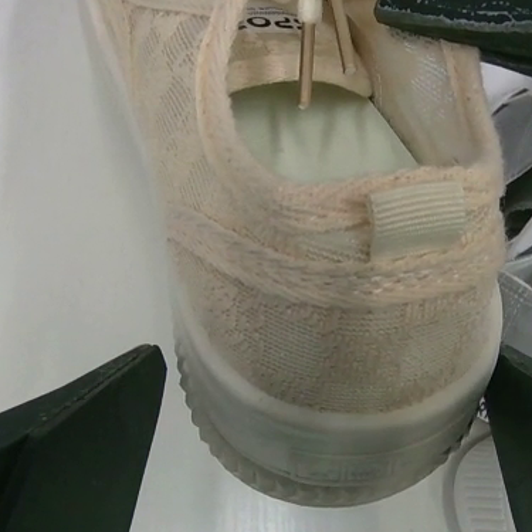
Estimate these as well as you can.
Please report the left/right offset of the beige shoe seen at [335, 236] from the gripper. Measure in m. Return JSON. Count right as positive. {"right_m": 0.002}
